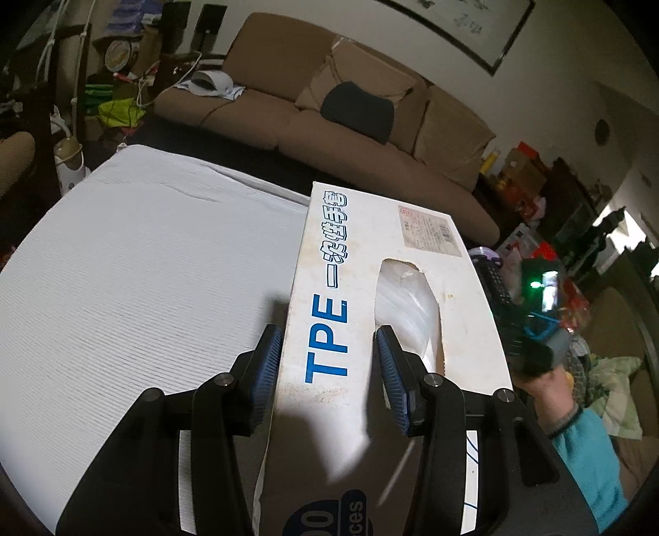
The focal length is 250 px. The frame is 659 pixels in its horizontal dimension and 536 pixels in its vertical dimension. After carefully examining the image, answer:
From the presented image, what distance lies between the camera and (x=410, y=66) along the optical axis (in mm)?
1201

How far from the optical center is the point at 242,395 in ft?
0.22

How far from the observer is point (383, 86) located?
1.10m

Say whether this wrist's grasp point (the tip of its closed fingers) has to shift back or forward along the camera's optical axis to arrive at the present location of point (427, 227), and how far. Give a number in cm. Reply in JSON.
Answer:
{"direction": "forward", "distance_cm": 3.6}

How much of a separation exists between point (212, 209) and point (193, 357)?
0.27m

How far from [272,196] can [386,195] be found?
0.66 m

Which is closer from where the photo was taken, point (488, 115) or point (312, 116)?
point (312, 116)

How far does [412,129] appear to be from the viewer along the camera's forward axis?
128.6 centimetres

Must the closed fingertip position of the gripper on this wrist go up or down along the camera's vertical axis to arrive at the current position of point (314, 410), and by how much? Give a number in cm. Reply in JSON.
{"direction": "down", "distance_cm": 2.0}

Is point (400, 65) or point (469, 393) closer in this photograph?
point (469, 393)

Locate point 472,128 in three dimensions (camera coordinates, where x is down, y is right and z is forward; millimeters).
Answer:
(-868, 914, 1244)

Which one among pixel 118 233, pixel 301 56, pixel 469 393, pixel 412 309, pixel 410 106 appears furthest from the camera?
pixel 410 106

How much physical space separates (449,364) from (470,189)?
1699 mm

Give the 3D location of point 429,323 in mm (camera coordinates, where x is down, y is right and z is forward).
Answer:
(29, 51, 119)

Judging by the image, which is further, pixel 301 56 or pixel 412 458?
pixel 301 56

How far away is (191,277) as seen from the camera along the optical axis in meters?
0.32

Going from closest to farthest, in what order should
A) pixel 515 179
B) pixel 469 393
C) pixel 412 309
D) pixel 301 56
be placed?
1. pixel 469 393
2. pixel 412 309
3. pixel 301 56
4. pixel 515 179

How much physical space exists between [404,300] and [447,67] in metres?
1.87

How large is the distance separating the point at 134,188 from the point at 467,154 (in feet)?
5.53

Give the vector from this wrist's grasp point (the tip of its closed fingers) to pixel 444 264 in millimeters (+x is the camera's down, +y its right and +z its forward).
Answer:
(-36, 72, 14)

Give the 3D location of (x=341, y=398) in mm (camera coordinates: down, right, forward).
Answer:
(52, 6, 91)

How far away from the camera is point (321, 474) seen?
0.228 ft

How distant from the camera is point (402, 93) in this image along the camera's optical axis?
3.773ft

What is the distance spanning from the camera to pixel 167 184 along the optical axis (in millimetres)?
405

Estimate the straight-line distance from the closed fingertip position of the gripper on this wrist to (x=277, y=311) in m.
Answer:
0.23

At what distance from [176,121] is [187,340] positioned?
94.8 centimetres

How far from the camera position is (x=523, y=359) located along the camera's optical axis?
18.8 cm
